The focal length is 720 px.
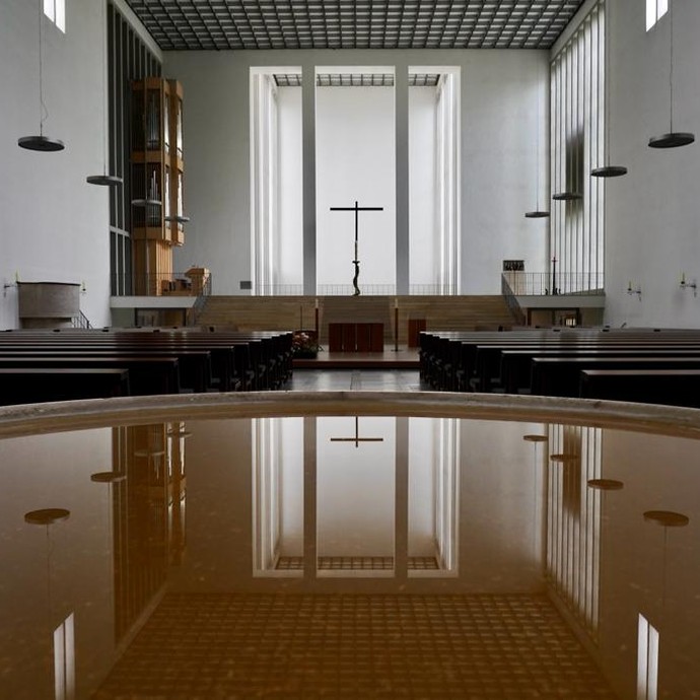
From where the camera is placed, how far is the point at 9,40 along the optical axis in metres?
13.3

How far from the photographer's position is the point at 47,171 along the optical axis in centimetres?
1517

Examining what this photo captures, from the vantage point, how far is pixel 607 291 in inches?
743

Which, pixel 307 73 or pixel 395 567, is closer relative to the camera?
pixel 395 567

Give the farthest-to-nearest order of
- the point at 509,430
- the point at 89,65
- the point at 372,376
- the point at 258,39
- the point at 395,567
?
the point at 258,39
the point at 89,65
the point at 372,376
the point at 509,430
the point at 395,567

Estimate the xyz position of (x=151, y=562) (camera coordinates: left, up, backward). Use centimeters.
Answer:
(18, -19, -65)

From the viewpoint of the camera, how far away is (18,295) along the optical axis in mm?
13492

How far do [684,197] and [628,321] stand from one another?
4.05 meters

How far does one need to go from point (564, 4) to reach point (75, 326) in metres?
16.3

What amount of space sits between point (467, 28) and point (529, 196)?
5665 mm

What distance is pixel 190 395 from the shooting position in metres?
1.59

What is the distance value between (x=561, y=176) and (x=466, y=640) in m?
24.2

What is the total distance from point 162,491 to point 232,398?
0.74 meters

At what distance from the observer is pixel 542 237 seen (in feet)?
79.5

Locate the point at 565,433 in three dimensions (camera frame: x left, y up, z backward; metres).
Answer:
(-0.40, -0.16, -1.34)

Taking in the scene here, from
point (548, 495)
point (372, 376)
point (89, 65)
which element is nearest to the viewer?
point (548, 495)

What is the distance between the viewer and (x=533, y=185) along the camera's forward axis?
949 inches

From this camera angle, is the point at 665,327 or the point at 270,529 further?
the point at 665,327

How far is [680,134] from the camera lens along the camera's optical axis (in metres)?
10.4

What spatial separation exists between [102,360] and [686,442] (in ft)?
11.3

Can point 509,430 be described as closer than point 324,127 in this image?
Yes

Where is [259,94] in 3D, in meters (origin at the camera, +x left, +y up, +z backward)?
(3.13, 8.79, -24.77)

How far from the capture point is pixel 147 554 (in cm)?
67
